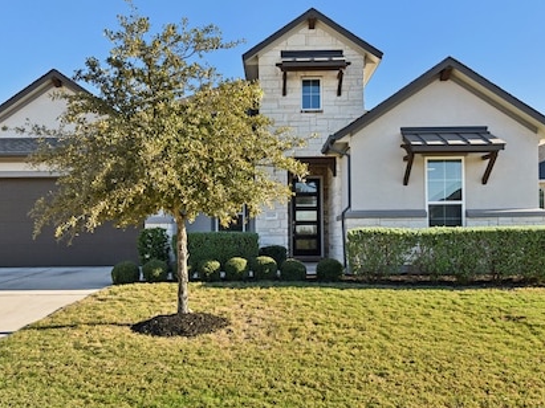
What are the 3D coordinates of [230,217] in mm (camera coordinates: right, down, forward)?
(-607, 204, 6123)

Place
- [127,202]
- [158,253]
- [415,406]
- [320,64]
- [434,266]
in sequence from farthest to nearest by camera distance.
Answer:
[320,64], [158,253], [434,266], [127,202], [415,406]

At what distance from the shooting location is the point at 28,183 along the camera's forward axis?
13726mm

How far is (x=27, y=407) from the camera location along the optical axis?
3781mm

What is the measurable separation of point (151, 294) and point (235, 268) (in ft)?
6.49

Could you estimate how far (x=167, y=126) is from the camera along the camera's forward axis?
5.39 m

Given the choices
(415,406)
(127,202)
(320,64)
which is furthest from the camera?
(320,64)

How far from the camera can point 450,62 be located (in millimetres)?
11284

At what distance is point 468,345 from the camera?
211 inches

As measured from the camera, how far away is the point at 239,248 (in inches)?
415

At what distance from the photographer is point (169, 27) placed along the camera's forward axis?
230 inches

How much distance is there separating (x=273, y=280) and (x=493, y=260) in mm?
4575

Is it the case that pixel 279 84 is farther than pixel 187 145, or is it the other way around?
pixel 279 84

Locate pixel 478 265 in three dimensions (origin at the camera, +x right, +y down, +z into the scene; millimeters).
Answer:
(4194, 1273, 8893)

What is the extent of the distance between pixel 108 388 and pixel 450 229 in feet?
24.1

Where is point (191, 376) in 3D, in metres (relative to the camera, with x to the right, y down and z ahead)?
(-0.85, 1.81, 4.40)

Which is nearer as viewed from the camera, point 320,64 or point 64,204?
point 64,204

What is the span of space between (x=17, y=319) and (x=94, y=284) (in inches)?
121

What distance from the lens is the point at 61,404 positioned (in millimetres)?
3830

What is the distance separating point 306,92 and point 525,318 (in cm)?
1000

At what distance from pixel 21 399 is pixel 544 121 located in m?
12.2

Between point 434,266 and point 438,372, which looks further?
point 434,266

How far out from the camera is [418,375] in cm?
452
